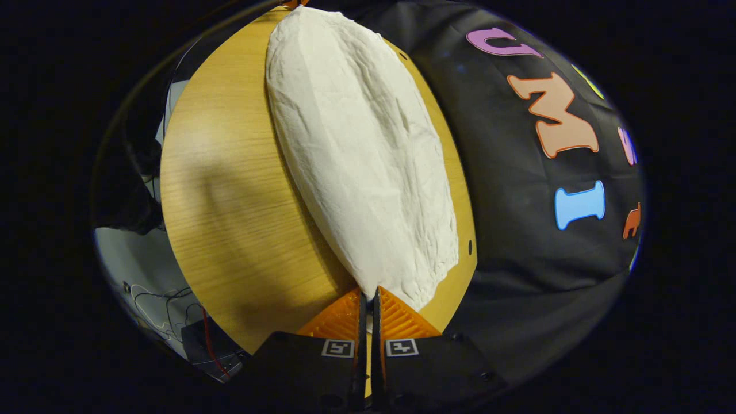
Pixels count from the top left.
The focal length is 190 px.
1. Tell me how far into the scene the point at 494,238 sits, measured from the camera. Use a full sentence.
Along the camera's viewing axis, the point at 494,238 is 61.3 centimeters out.
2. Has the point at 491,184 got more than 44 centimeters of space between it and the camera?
Yes
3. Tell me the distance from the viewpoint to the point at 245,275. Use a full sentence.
From the lens, the point at 245,275 is about 8.6 centimeters away.
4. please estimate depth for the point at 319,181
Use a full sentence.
Looking through the camera, the point at 319,181 is about 12.4 centimeters away.
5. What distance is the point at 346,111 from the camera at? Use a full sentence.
The point at 346,111 has a depth from the camera of 16.9 centimeters.
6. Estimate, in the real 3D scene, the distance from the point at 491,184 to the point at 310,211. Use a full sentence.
The direct distance between the point at 491,184 and the point at 310,211 works out to 67.0 centimeters.
